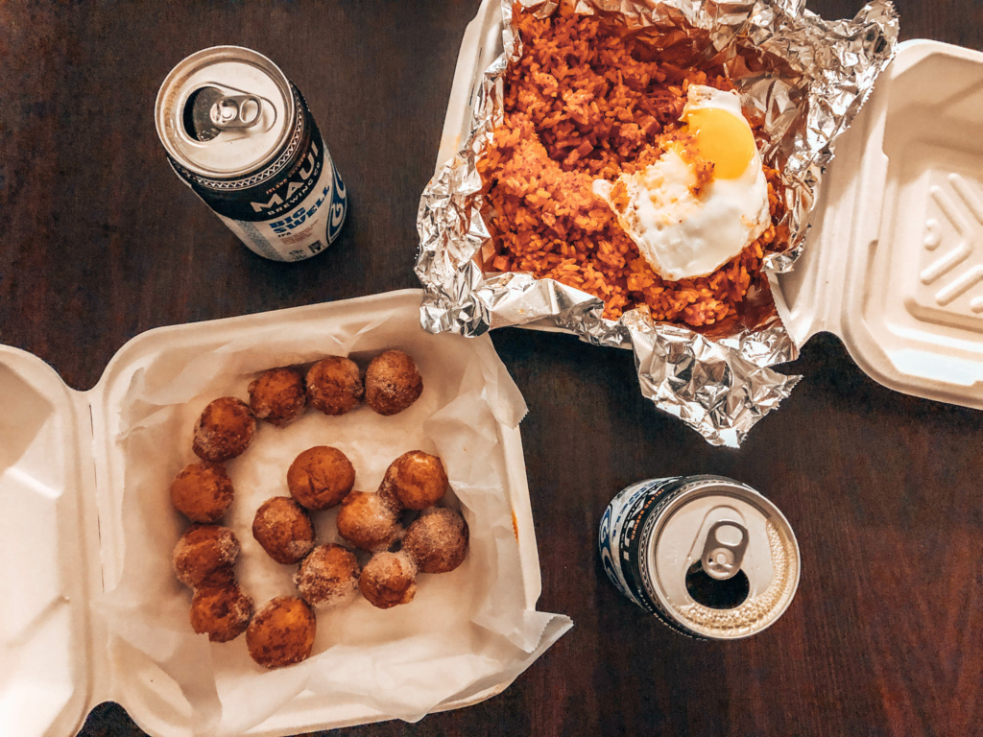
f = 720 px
Query: Width across the fried egg, please. Report lengths in m. Return JSON.
Result: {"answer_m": 0.084}
Query: need width of the maui brewing co can seen at (251,153)
Report lengths in m. Return JSON.
Result: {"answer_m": 0.057}
Query: To grasp the fried dough ball seen at (281,631), what opening width is needed? Report lengths in m. Return JSON.
Result: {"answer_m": 0.033}
